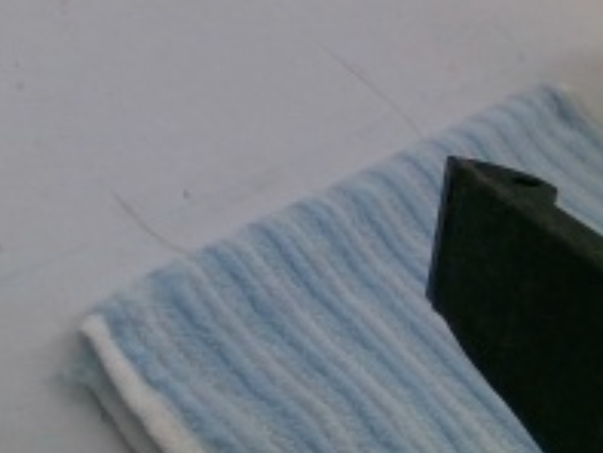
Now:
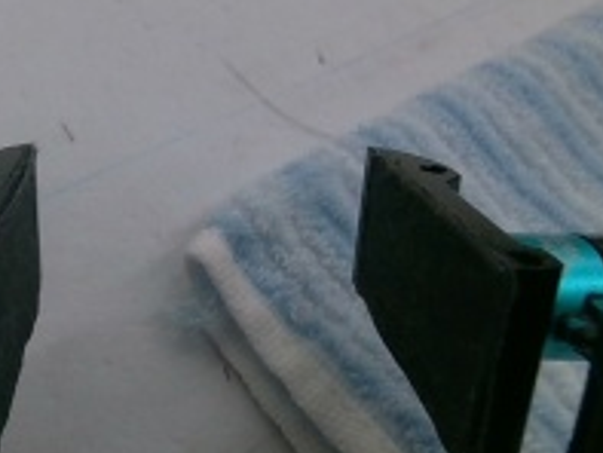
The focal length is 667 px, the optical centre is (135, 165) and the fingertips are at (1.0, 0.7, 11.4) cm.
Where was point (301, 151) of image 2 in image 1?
[163, 261]
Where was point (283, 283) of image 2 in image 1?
[144, 353]
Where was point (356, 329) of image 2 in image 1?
[192, 385]
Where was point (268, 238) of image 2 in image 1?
[135, 322]
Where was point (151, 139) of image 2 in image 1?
[57, 249]
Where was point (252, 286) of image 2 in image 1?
[123, 354]
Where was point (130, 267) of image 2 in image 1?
[38, 342]
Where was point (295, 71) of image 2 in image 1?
[166, 203]
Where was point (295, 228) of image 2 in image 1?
[154, 314]
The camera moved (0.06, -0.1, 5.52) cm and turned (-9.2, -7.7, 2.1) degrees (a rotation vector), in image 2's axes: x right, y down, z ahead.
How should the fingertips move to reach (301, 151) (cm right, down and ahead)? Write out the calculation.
Same point in image 1: (163, 261)
Lens distortion: small
Without the rotation = (163, 261) rotated by (9.2, 7.7, -2.1) degrees = (255, 151)
Parallax in x = 255 − 301 = -46 px
Pixels from centre = 255 − 135 = 120 px
Depth = (focal length × move right − pixels from centre × move ahead) / parallax = (667 × 0.06 − 120 × 5.52) / (-46) = (40.02 − 662.4) / (-46) = -622.38 / (-46) = 13.5 cm
Right of the camera = (x − centre x) × depth / focal length = (301 − 135) × 13.5 / 667 = 3.4 cm
Down from the camera = (y − centre y) × depth / focal length = (151 − 165) × 13.5 / 667 = -0.3 cm
Offset = (right, down, depth) − fingertips = (3.4, -0.3, 13.5) − (1.0, 0.7, 11.4) = (2.4, -1.0, 2.1) cm
Between the fingers? no
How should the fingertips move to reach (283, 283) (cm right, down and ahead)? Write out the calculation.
Same point in image 1: (144, 353)
Lens distortion: small
Without the rotation = (144, 353) rotated by (9.2, 7.7, -2.1) degrees = (238, 241)
Parallax in x = 238 − 283 = -45 px
Pixels from centre = 238 − 135 = 103 px
Depth = (focal length × move right − pixels from centre × move ahead) / parallax = (667 × 0.06 − 103 × 5.52) / (-45) = (40.02 − 568.56) / (-45) = -528.54 / (-45) = 11.7 cm
Right of the camera = (x − centre x) × depth / focal length = (283 − 135) × 11.7 / 667 = 2.6 cm
Down from the camera = (y − centre y) × depth / focal length = (283 − 165) × 11.7 / 667 = 2.1 cm
Offset = (right, down, depth) − fingertips = (2.6, 2.1, 11.7) − (1.0, 0.7, 11.4) = (1.6, 1.4, 0.3) cm
Between the fingers? maybe
